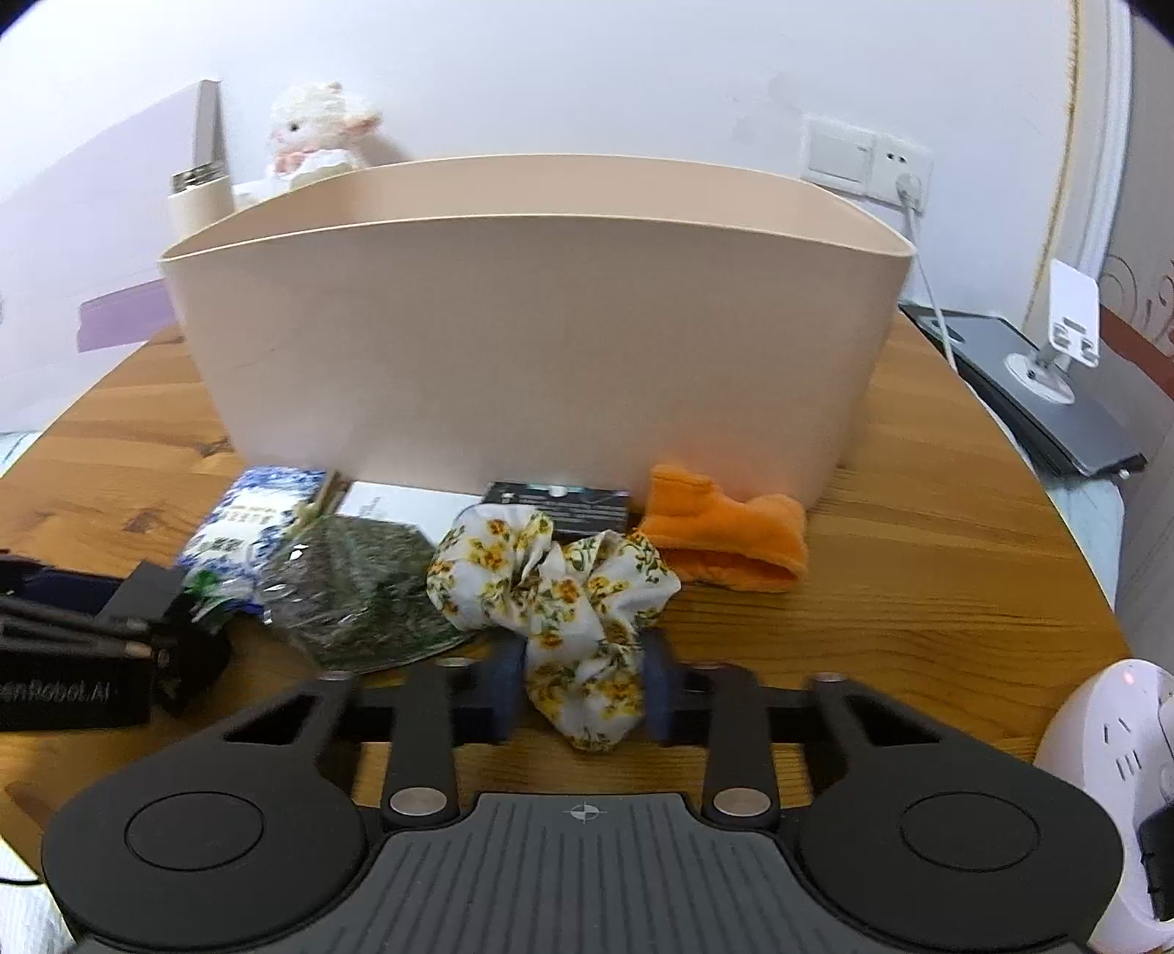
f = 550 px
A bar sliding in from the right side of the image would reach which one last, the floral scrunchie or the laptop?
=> the floral scrunchie
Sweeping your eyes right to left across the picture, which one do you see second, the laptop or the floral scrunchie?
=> the floral scrunchie
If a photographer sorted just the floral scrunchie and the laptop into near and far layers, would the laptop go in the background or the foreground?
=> the background
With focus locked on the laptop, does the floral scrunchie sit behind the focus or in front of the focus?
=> in front of the focus
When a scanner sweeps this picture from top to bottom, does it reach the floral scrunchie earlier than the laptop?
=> no
